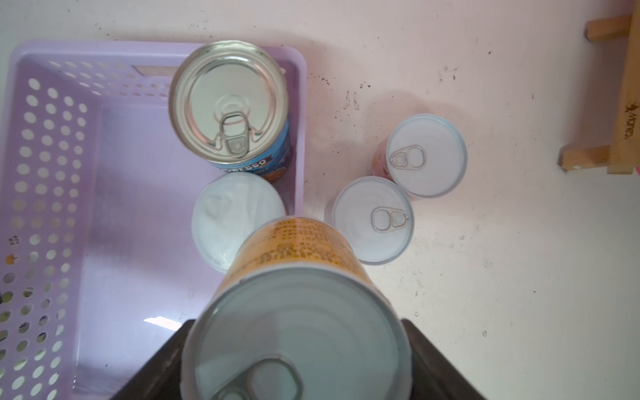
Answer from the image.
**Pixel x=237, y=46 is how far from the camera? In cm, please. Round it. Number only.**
17

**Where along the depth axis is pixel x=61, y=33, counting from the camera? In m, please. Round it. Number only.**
0.27

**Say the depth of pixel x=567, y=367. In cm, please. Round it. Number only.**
29

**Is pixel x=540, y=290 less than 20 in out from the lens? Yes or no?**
yes

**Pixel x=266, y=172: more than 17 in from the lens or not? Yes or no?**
no

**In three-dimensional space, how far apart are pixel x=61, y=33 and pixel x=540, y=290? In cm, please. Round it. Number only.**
64

